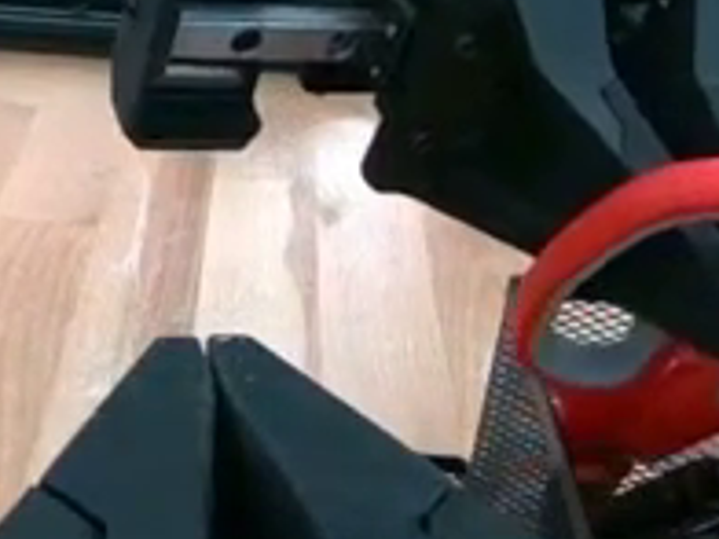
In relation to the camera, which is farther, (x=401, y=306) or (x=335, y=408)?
(x=401, y=306)

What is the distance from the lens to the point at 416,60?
0.238 meters

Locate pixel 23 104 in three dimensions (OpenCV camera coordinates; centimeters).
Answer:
(-16.9, -8.3, 58.2)

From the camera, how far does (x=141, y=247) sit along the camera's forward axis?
0.488 meters

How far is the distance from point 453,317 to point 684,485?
230mm

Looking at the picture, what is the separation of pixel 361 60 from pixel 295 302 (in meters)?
0.230

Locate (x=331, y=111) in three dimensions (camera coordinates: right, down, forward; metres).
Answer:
(-0.016, -0.081, 0.617)

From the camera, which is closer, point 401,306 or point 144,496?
point 144,496

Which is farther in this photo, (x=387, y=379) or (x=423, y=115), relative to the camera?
(x=387, y=379)

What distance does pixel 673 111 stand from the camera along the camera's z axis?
24.4 centimetres

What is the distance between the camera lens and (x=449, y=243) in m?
0.525

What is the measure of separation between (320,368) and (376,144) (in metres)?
0.197

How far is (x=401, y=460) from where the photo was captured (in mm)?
81

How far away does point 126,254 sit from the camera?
0.484m

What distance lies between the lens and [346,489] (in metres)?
0.075

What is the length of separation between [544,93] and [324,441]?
0.156 m

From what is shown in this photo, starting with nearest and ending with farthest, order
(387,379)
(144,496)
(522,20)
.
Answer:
(144,496), (522,20), (387,379)

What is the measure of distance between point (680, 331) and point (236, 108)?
99 millimetres

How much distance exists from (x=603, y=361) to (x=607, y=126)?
4.8cm

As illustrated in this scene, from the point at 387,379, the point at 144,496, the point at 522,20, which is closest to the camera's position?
the point at 144,496

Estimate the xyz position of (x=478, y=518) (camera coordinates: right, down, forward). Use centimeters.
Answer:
(0.6, 1.4, 7.3)

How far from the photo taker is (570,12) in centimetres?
23.1

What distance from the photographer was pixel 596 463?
0.257 m
